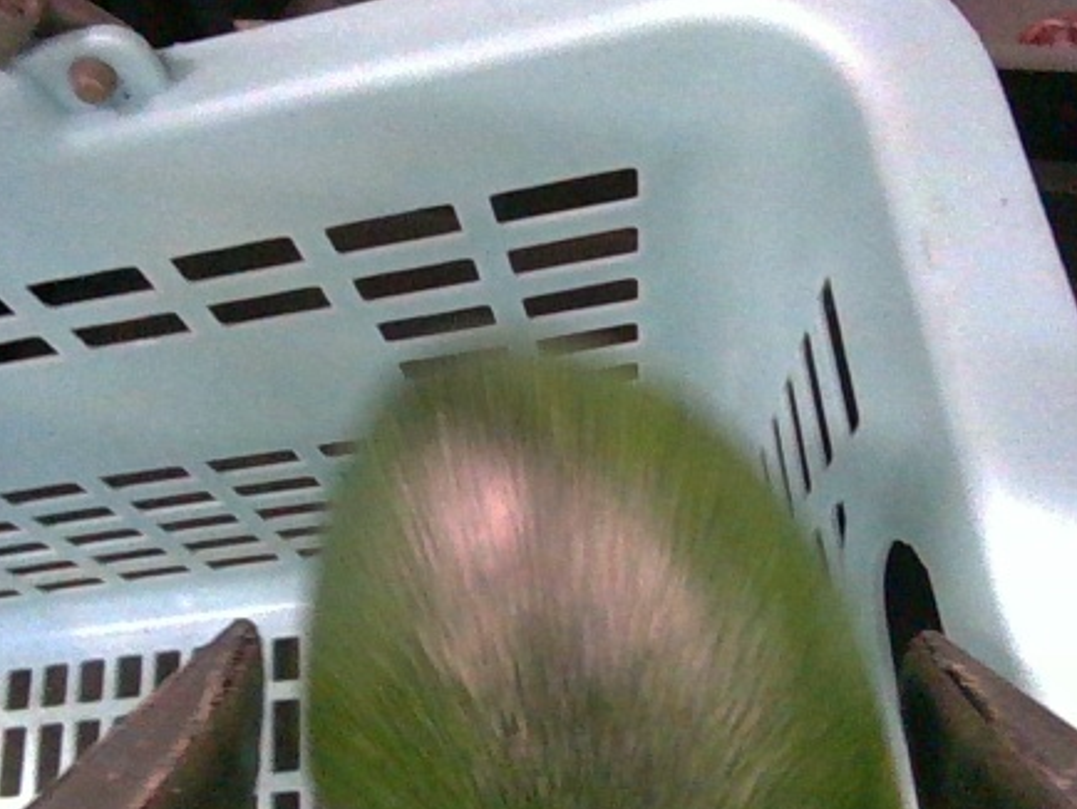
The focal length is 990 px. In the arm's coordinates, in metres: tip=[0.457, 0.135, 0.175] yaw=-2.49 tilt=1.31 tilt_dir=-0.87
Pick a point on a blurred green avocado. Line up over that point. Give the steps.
Blurred green avocado: at (591, 706)
Going straight down, the gripper lands at: (572, 662)
Offset right in the picture ~ 0.002 m
Offset up in the picture ~ -0.009 m
Picture right, in the arm's axes = (cos(yaw), sin(yaw)) = (cos(-2.49), sin(-2.49)) = (-0.795, -0.606)
Picture up, in the arm's axes = (-sin(yaw), cos(yaw)) = (0.606, -0.795)
Move = offset right * picture right + offset up * picture up = 0.002 * (-0.795, -0.606) + (-0.009) * (0.606, -0.795) = (-0.007, 0.006) m
Target = tip + move = (0.457, 0.135) + (-0.007, 0.006) = (0.450, 0.141) m
Length of the move = sqrt((-0.007)**2 + 0.006**2) = 0.009 m
Lined up already (within 0.02 m)? 0.009 < 0.02, so yes
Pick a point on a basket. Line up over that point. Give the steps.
Basket: at (522, 48)
Going straight down, the gripper lands at: (572, 662)
Offset right in the picture ~ 0.000 m
Offset up in the picture ~ 0.087 m
Picture right, in the arm's axes = (cos(yaw), sin(yaw)) = (cos(-2.49), sin(-2.49)) = (-0.795, -0.606)
Picture up, in the arm's axes = (-sin(yaw), cos(yaw)) = (0.606, -0.795)
Move = offset right * picture right + offset up * picture up = 0.000 * (-0.795, -0.606) + 0.087 * (0.606, -0.795) = (0.053, -0.069) m
Target = tip + move = (0.457, 0.135) + (0.053, -0.069) = (0.510, 0.066) m
Length of the move = sqrt(0.053**2 + (-0.069)**2) = 0.087 m
Lined up already (within 0.02 m)? 0.087 >= 0.02, so no
